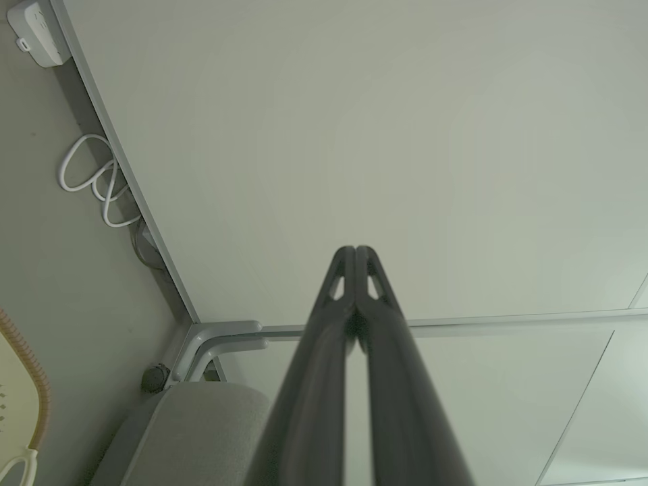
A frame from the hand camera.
**How much extra distance from the camera does the spot at pixel [280, 196] have compared with the spot at pixel [246, 101], in cm? Return JSON.**
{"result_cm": 10.4}

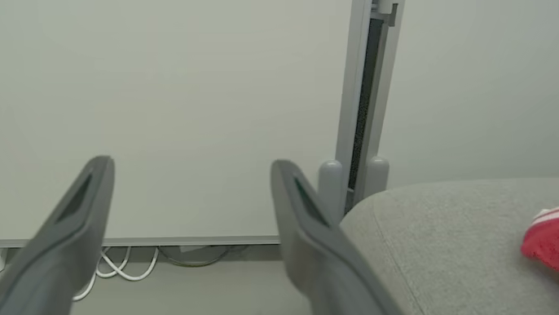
**How much extra distance from the camera does the spot at pixel [113, 9] have compared with the spot at pixel [398, 284], in cm? Return JSON.**
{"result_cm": 20.7}

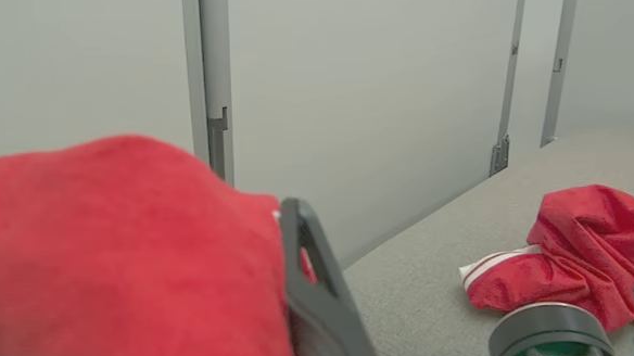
**How much extra distance from the camera does the spot at pixel [329, 168] have compared with the spot at pixel [416, 310], in cm? Return JSON.**
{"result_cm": 42.9}

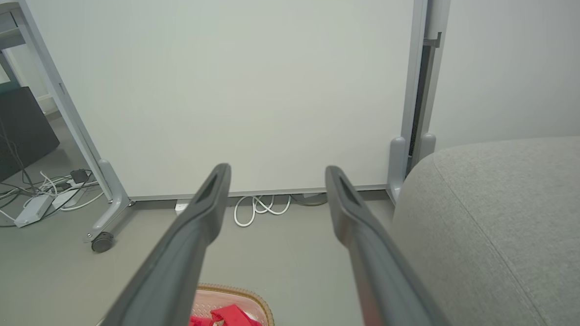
**How much extra distance from the camera does the spot at pixel [120, 277] have compared with the spot at pixel [342, 227], in cm? Return JSON.**
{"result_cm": 57.0}

